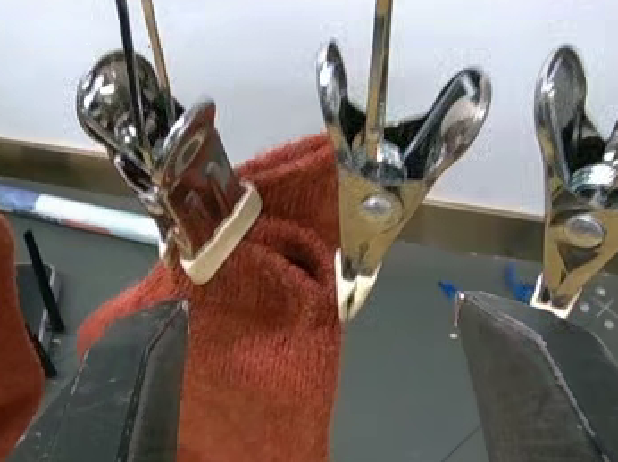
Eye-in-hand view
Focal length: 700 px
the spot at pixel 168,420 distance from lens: 3.2 in
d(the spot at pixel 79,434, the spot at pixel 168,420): 0.6 in
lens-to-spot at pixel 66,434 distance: 2.6 in
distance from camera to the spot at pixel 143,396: 2.8 in
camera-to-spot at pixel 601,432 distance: 2.6 in
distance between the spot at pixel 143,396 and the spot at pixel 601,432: 1.8 in
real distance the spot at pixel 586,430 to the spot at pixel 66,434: 2.0 in
